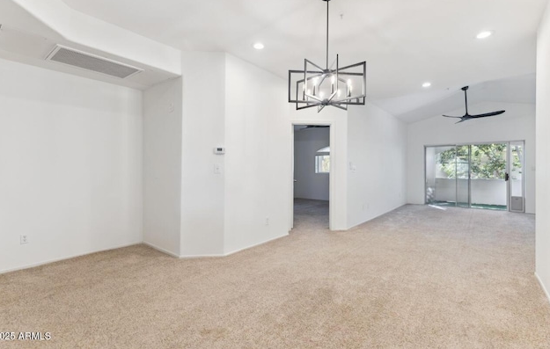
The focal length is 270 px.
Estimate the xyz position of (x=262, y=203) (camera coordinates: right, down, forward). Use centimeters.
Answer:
(-19, 45, 420)

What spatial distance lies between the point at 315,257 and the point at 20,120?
13.0ft

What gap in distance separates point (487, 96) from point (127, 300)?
9022 mm

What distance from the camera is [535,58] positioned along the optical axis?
12.3 feet

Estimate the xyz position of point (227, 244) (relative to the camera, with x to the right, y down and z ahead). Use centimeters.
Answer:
(-65, 97, 369)

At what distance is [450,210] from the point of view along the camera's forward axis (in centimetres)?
766

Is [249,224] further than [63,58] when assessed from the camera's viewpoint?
Yes

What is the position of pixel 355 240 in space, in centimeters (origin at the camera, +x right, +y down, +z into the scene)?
(134, 110, 451)

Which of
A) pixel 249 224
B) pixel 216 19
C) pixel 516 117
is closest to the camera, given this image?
pixel 216 19

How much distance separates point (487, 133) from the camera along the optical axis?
25.7ft

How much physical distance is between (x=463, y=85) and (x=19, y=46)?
665 centimetres

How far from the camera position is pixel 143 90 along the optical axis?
4163 millimetres

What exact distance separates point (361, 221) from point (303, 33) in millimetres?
4215

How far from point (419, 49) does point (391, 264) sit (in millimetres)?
2789

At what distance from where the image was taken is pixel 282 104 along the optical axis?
4530 millimetres

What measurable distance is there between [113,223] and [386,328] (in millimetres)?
3792

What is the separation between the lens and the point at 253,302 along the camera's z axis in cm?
238

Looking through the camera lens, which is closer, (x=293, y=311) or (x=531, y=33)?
(x=293, y=311)

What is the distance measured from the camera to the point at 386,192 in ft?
24.2

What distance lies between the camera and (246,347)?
1.80 m

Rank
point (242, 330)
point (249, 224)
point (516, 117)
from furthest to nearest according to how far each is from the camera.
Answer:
point (516, 117) → point (249, 224) → point (242, 330)

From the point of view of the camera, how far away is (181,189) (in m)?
3.54
